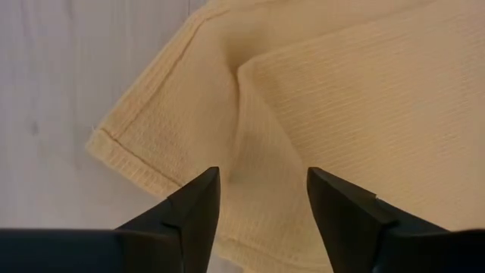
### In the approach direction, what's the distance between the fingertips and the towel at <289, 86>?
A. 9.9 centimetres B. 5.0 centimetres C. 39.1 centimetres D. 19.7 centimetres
B

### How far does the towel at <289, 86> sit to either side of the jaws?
right 1.6 centimetres

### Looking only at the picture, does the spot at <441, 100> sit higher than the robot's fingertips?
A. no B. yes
B

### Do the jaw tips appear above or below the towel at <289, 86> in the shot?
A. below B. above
A

